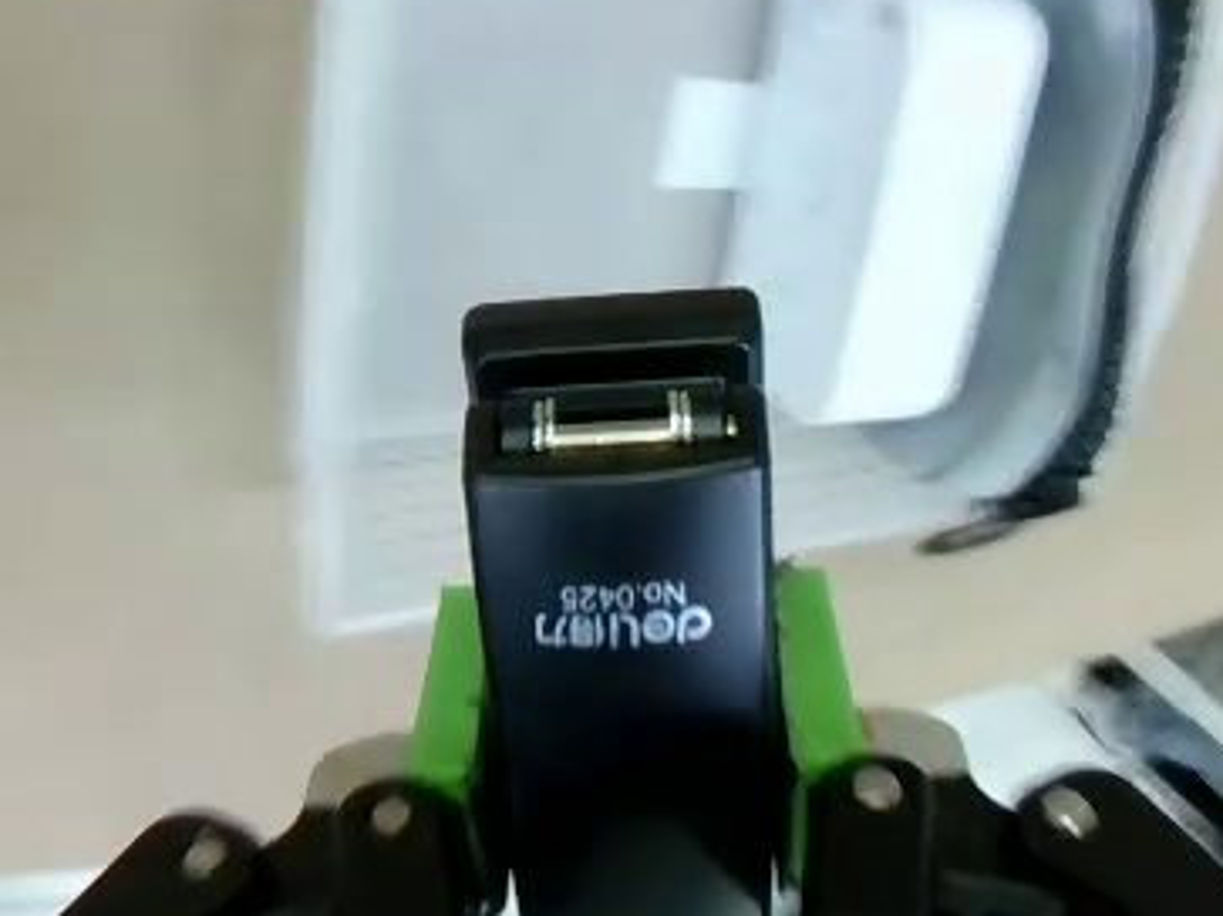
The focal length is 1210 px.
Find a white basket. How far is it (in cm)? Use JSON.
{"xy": [345, 176], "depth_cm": 33.3}
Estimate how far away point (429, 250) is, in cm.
35.5
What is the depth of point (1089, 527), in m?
0.573
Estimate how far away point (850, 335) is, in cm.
33.8
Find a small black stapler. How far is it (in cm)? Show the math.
Pixel: (614, 483)
Opposite edges: (490, 692), (779, 671)
Apparent span = √((779 - 490)² + (692 - 671)²) = 290 px
Actual span ≈ 2.9 cm
Depth = focal length × actual span / apparent span = 1210 × 2.9 / 290 = 12.1 cm
